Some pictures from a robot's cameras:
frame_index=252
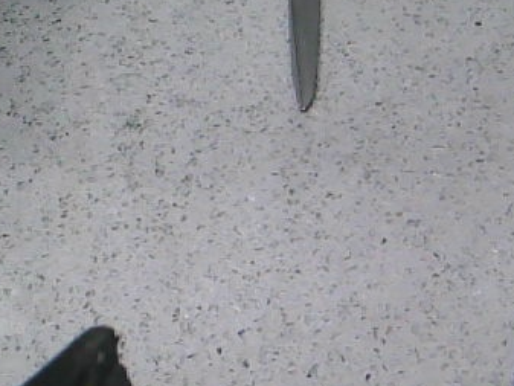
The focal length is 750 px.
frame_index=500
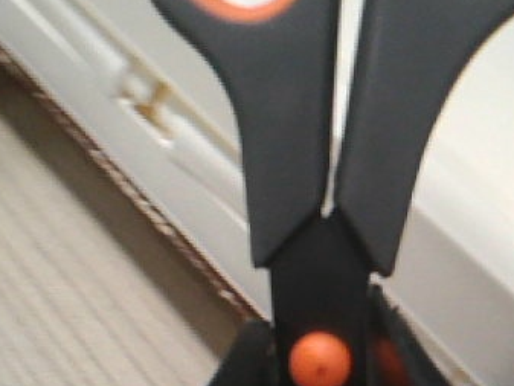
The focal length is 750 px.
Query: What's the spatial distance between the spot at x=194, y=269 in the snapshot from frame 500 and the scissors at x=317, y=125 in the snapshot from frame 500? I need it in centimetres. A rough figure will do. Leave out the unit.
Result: 23
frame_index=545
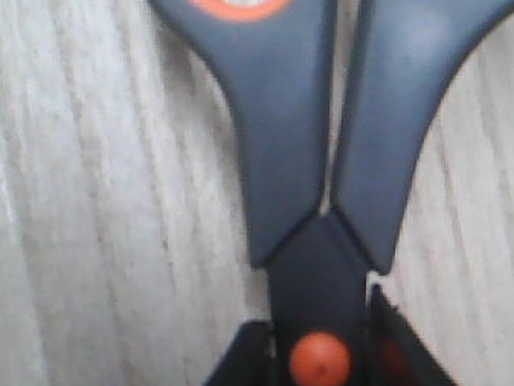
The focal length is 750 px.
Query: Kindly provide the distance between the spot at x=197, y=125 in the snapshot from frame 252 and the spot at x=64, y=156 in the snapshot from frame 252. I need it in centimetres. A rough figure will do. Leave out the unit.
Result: 5
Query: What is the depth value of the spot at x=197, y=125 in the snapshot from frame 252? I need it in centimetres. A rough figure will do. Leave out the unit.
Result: 31
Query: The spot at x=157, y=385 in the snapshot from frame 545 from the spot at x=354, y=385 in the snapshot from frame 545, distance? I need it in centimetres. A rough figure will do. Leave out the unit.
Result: 6
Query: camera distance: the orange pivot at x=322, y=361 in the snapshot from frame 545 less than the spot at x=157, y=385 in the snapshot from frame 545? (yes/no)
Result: yes
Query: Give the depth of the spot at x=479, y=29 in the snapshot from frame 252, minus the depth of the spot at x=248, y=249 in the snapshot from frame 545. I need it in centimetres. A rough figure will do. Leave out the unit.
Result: 24
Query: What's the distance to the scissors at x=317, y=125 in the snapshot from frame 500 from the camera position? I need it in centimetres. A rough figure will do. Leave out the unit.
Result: 10
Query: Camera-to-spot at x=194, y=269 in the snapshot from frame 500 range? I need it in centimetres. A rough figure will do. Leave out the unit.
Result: 32
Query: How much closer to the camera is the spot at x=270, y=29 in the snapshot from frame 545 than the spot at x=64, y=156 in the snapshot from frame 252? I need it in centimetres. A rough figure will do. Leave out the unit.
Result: 20
